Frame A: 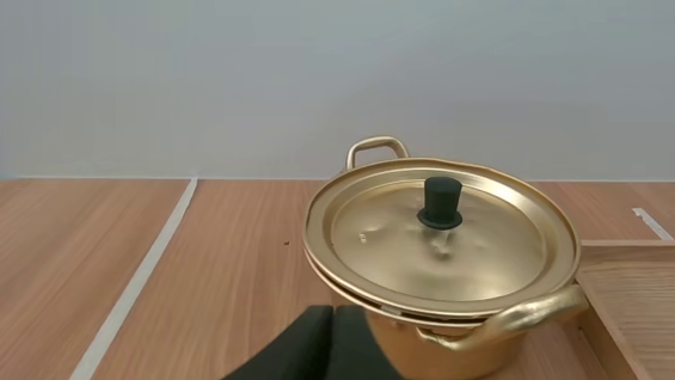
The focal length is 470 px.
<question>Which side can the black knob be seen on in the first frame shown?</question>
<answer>right</answer>
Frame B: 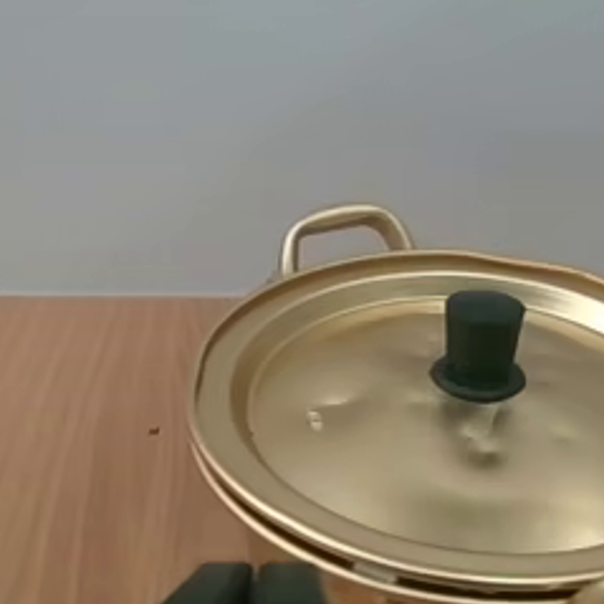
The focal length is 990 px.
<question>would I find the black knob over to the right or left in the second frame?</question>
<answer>right</answer>
